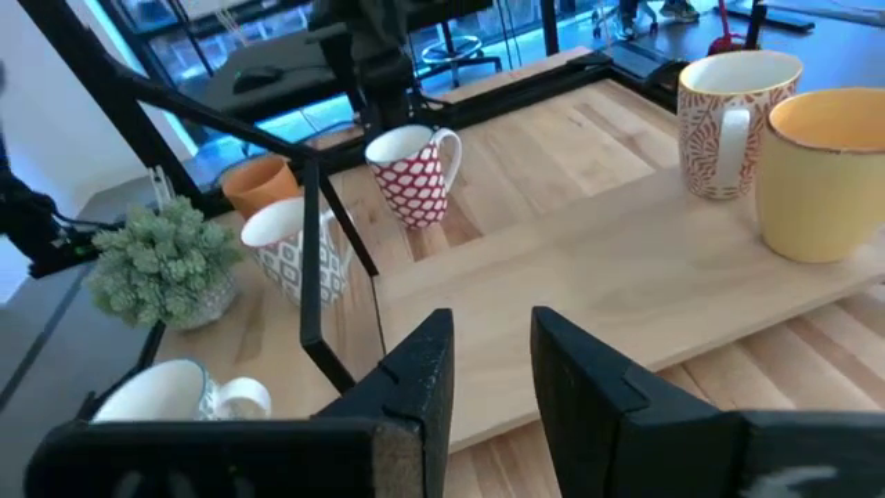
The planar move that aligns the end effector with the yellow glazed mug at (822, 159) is 8.5 inches to the right and 0.5 inches up.
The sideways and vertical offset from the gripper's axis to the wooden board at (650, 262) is 6.2 inches to the right and 3.4 inches down.
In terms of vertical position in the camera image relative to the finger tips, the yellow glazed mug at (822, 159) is further up.
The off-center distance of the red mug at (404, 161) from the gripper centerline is 2.5 inches to the left.
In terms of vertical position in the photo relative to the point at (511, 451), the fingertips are further up.
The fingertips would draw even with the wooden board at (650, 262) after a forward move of 9.9 inches.
